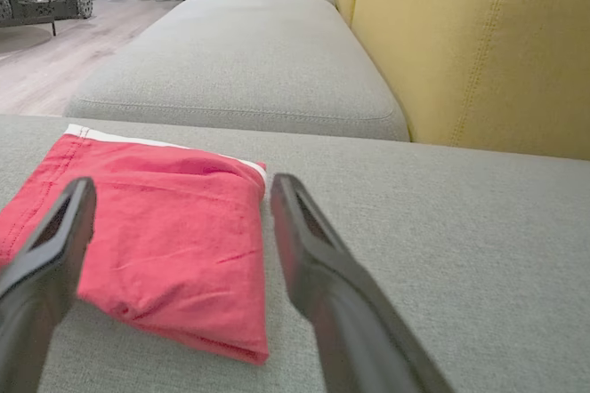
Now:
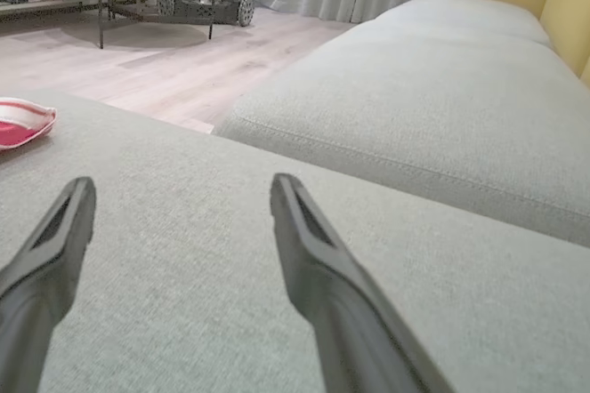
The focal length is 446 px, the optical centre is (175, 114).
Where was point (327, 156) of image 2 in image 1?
[153, 114]
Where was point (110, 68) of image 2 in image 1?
out of view
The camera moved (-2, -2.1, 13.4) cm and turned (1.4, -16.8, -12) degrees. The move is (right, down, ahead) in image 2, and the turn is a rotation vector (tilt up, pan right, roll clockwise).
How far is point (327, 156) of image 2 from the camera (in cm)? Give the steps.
In image 1: (153, 114)
Lens distortion: small
With the camera's turn undone = (153, 114) rotated by (-1.4, 16.8, 12) degrees = (284, 134)
Parallax in x = 284 - 327 = -43 px
Pixels from centre = 284 - 175 = 109 px
Depth = (focal length * move right - pixels from centre * move ahead) / parallax = (446 * (-2) - 109 * 13.4) / (-43) = (-892 - 1460.6) / (-43) = -2352.6 / (-43) = 54.7 cm
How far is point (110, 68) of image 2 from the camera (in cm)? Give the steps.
In image 1: out of view, so can't triangulate
Depth by eye ~ 191.9 cm
